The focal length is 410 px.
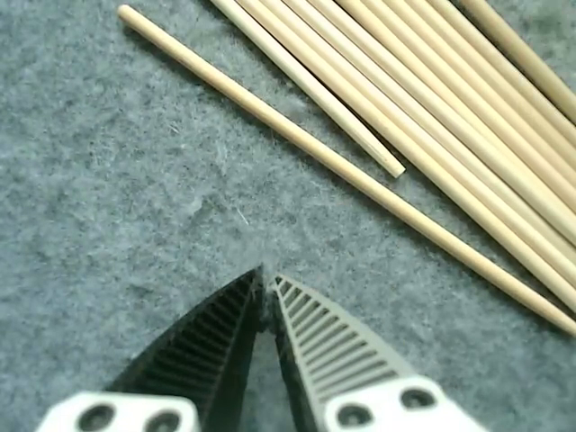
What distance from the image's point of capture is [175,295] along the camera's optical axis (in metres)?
0.13

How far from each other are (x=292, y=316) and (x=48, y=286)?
86mm

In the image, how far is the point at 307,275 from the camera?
13.4 centimetres

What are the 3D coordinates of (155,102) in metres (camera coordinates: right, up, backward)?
(-0.046, 0.040, -0.141)

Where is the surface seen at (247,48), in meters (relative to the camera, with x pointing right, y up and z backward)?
(-0.014, 0.059, -0.143)

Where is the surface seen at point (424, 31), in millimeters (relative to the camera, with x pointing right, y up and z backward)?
(47, 63, -140)

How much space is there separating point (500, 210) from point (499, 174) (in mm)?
12

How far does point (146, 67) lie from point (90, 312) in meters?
0.09

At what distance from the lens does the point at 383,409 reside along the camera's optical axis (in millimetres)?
71

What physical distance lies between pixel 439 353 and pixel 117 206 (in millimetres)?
116

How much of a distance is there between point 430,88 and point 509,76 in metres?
0.03

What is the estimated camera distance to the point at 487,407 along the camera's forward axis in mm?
128

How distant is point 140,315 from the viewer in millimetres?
133

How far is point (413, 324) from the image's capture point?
0.432 feet

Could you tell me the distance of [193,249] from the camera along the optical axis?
13.5 cm

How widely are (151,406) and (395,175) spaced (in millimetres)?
98

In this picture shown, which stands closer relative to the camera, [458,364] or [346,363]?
[346,363]

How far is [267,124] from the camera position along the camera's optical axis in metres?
0.14

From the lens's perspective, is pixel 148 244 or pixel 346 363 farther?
pixel 148 244

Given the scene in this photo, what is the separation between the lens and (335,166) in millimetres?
134

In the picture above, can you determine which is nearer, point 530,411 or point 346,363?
point 346,363
